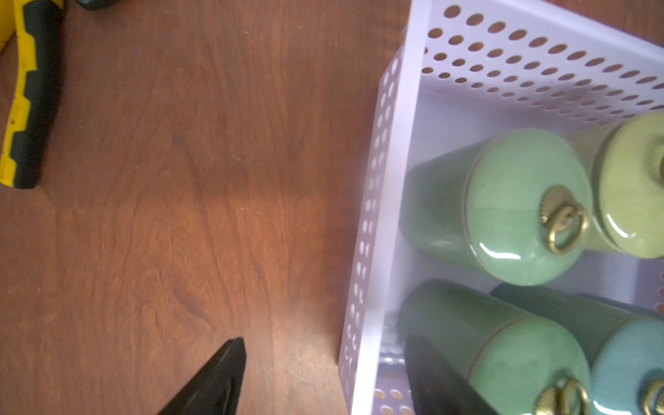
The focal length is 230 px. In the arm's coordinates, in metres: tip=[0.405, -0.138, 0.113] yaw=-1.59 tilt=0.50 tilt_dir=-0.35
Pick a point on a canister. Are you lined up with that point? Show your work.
Canister: pixel (496, 203)
Going straight down, the gripper lands at: (307, 276)
Gap right in the image ≈ 0.089 m
Gap up in the image ≈ 0.054 m
Image right, in the arm's axes = (cos(yaw), sin(yaw)) = (cos(-1.59), sin(-1.59)) = (-0.019, -1.000)
Image up, in the arm's axes = (-sin(yaw), cos(yaw)) = (1.000, -0.019)
Move = gap right · image right + gap up · image up = 0.089 · (-0.019, -1.000) + 0.054 · (1.000, -0.019) = (0.052, -0.090) m
New position = tip + move = (0.405, -0.138) + (0.052, -0.090) = (0.457, -0.228) m
Distance to move = √(0.052² + (-0.090)²) = 0.104 m
Lined up (within 0.02 m)? 0.104 ≥ 0.02, so no
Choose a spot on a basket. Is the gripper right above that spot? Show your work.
Basket: pixel (496, 66)
Going straight down, the gripper lands at: (307, 276)
Gap right in the image ≈ 0.130 m
Gap up in the image ≈ 0.146 m
Image right, in the arm's axes = (cos(yaw), sin(yaw)) = (cos(-1.59), sin(-1.59)) = (-0.019, -1.000)
Image up, in the arm's axes = (-sin(yaw), cos(yaw)) = (1.000, -0.019)
Move = gap right · image right + gap up · image up = 0.130 · (-0.019, -1.000) + 0.146 · (1.000, -0.019) = (0.144, -0.133) m
New position = tip + move = (0.405, -0.138) + (0.144, -0.133) = (0.549, -0.271) m
Distance to move = √(0.144² + (-0.133)²) = 0.196 m
Lined up (within 0.02 m)? 0.196 ≥ 0.02, so no
